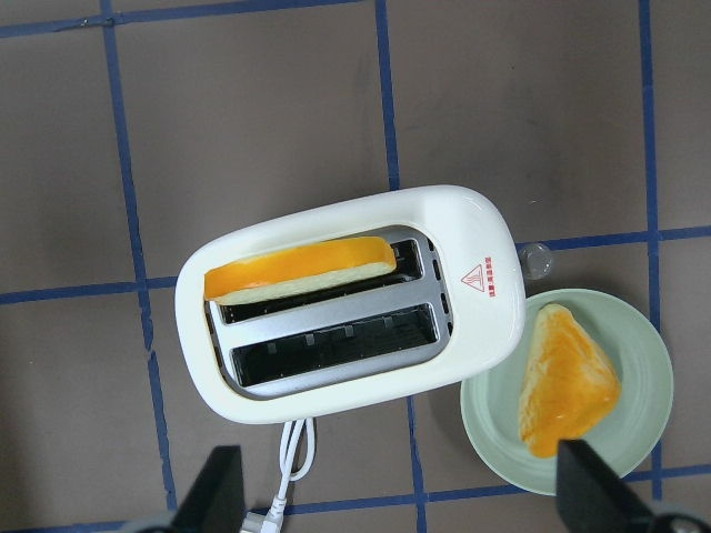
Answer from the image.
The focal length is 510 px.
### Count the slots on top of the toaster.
Two slots

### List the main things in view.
Toaster, bread slice, triangular bread piece, green plate, white power cord, small clear object, blue-lined tiled surface, dark gripper fingers

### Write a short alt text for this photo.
A white toaster with a slice of bread in one slot sits beside a green plate holding a triangular piece of bread.

### Whether the spot at (538, 258) is to the gripper's right.
yes

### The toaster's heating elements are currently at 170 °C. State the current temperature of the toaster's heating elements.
170 °C

